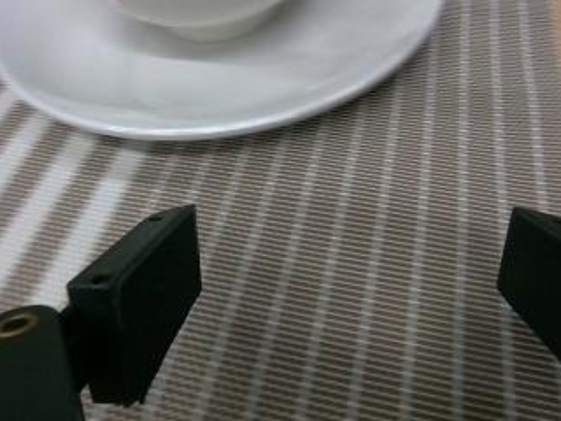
- Report the depth value at the plate at (204,79). (in cm) A rough figure will do.
- The distance between the camera and the plate at (204,79) comes out to 16 centimetres.
- what depth is the spot at pixel (97,297) at
(in cm) A rough figure will do.
- Relative to the camera, the spot at pixel (97,297) sits at a depth of 6 centimetres.
- Distance of the spot at pixel (193,178) from the lens (cm)? A rough figure will do.
- The image puts the spot at pixel (193,178) at a depth of 14 centimetres.
- Give me the range from the camera to the spot at pixel (539,27). (in cm) A rough figure will do.
- The camera sees the spot at pixel (539,27) at a depth of 17 centimetres.
- closer one? the spot at pixel (521,292) / the spot at pixel (216,376)
- In this photo, of the spot at pixel (521,292) and the spot at pixel (216,376), the one closer to the camera is the spot at pixel (521,292).
- Give me the depth of the spot at pixel (130,253). (in cm) A rough figure will do.
- From where the picture was taken, the spot at pixel (130,253) is about 7 centimetres away.
- Please compute the straight-line distance between the spot at pixel (216,376) and the spot at pixel (367,153). (in cm) A rough figure will do.
- From the spot at pixel (216,376) to the spot at pixel (367,153) it is 9 centimetres.
- Work out how far the spot at pixel (521,292) is from the plate at (204,79). (in cm) A rough figure will do.
- A straight line from the spot at pixel (521,292) to the plate at (204,79) would be 14 centimetres long.
